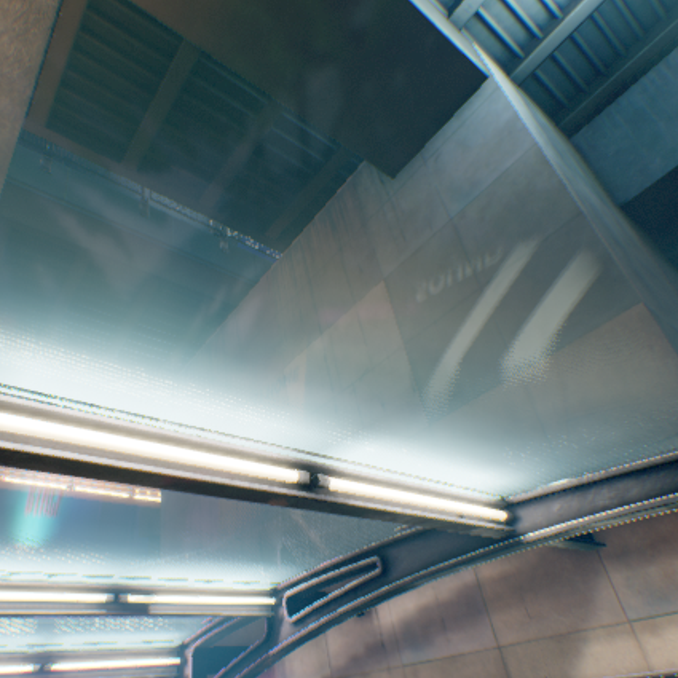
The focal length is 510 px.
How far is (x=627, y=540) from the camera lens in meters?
5.41

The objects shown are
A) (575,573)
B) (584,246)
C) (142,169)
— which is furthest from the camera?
(142,169)

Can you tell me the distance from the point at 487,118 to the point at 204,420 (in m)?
9.15

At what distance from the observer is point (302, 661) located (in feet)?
26.2

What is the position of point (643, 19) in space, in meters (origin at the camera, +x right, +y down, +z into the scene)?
(5.33, -5.58, 10.84)

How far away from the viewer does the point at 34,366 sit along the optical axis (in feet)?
41.2

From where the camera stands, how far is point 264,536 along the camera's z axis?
9779 mm

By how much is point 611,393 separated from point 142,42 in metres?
8.97

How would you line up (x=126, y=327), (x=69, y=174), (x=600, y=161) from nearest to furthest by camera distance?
(x=600, y=161) → (x=69, y=174) → (x=126, y=327)

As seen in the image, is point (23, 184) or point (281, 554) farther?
point (23, 184)

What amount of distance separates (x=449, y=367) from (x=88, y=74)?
809 cm

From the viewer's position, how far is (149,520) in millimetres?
22472

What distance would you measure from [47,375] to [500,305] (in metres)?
11.3

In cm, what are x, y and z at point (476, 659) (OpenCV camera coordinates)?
(165, 392, 602)

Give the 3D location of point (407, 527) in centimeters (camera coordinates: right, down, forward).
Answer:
(98, 279, 738)

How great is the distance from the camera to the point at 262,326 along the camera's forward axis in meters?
12.3

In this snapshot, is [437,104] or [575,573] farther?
[437,104]

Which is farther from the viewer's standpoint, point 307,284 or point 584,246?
point 307,284

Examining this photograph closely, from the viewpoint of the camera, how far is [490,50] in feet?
34.6

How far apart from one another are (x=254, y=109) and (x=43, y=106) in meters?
3.83

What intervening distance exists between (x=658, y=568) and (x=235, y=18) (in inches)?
332

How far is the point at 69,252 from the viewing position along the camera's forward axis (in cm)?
1189

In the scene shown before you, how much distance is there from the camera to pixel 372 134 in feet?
31.0
